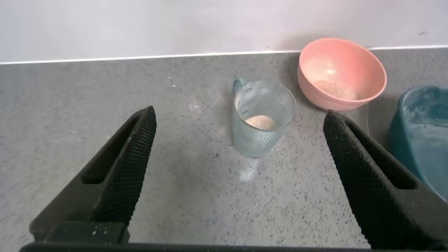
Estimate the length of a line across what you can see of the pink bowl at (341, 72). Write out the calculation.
True size ≈ 14.5 cm
Opposite edges: (297, 74), (386, 74)
Size in pixels = 386 − 297 = 89 px
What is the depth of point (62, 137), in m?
0.388
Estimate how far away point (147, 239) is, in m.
0.311
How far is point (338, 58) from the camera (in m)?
0.432
